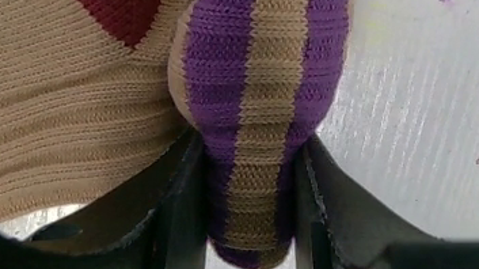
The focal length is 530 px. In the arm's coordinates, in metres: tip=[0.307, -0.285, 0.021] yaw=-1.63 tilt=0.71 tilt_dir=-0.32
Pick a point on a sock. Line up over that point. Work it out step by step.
Sock: at (258, 45)
Going straight down, the gripper lands at: (255, 135)
Error right in the picture ≈ -0.005 m
Error up in the picture ≈ 0.030 m
Picture right, in the arm's axes = (cos(yaw), sin(yaw)) = (cos(-1.63), sin(-1.63)) = (-0.059, -0.998)
Picture up, in the arm's axes = (-sin(yaw), cos(yaw)) = (0.998, -0.059)
Move = error right × picture right + error up × picture up = -0.005 × (-0.059, -0.998) + 0.030 × (0.998, -0.059) = (0.030, 0.003) m
Target = tip + move = (0.307, -0.285) + (0.030, 0.003) = (0.337, -0.282) m
Length of the move = √(0.030² + 0.003²) = 0.030 m
Already lined up (within 0.02 m)? 0.030 ≥ 0.02, so no
